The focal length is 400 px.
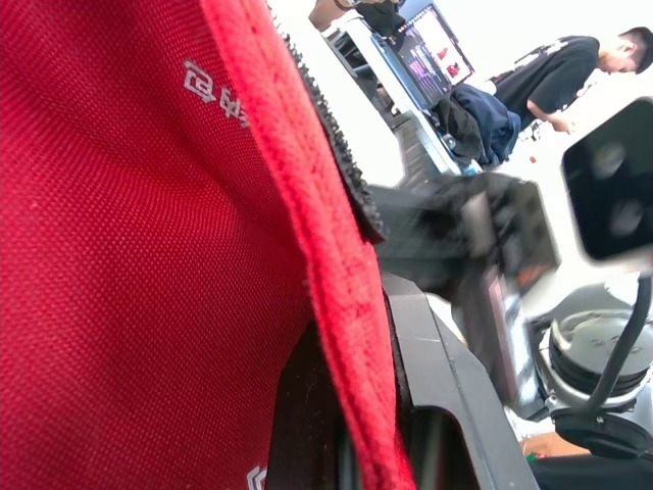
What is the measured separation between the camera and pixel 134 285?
0.08 m

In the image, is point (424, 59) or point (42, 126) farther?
point (424, 59)

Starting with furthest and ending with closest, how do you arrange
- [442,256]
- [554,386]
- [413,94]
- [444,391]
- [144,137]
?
[413,94], [554,386], [442,256], [144,137], [444,391]

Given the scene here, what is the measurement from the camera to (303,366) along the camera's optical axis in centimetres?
6.5

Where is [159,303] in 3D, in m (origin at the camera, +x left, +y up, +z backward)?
(0.035, -0.012, -0.083)

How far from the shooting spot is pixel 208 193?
94 mm

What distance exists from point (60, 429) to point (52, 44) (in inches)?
2.64

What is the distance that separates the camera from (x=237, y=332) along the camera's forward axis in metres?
0.09

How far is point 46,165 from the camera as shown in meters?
0.07

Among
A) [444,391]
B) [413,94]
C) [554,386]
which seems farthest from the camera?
[413,94]

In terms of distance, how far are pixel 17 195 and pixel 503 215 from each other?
13.6 cm

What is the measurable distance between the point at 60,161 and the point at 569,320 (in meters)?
0.26

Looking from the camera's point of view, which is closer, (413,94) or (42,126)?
(42,126)

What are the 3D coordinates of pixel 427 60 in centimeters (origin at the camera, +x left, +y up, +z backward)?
(-34.8, 65.8, -140.2)

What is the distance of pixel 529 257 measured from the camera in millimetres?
140

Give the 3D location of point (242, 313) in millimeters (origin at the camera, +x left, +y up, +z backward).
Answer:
(20, -15, -93)

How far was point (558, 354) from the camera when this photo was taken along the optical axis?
0.847 ft

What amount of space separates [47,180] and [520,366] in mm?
133

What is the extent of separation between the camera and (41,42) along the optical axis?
6.9 cm

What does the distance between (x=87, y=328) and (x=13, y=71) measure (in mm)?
46

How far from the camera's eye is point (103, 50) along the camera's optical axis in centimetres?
7.4

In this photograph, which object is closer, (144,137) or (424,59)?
(144,137)

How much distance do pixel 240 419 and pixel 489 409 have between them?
5.3cm
